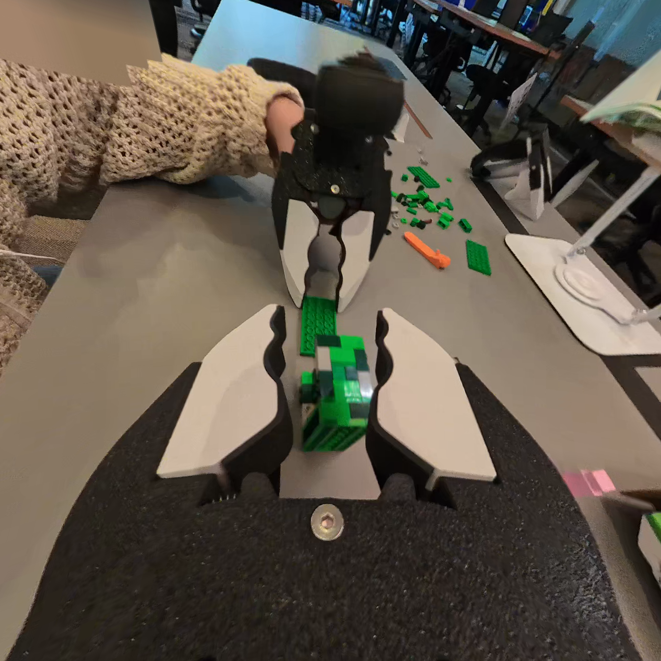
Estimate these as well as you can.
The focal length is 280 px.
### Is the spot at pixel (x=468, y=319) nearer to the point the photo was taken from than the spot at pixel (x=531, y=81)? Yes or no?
yes

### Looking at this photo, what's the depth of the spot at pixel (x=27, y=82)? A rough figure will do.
The depth at the spot at pixel (x=27, y=82) is 0.21 meters.

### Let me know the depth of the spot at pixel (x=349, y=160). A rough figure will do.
In camera coordinates, the spot at pixel (x=349, y=160) has a depth of 0.21 meters.

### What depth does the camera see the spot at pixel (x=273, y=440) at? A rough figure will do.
Along the camera's viewing axis, the spot at pixel (x=273, y=440) is 0.07 meters out.

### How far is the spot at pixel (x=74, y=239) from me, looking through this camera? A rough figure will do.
The z-distance from the camera to the spot at pixel (x=74, y=239) is 1.11 meters.

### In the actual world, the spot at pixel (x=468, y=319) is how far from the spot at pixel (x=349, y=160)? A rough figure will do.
The spot at pixel (x=468, y=319) and the spot at pixel (x=349, y=160) sit about 0.21 meters from each other.

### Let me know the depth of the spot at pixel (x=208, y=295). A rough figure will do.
In this image, the depth of the spot at pixel (x=208, y=295) is roughly 0.25 meters.

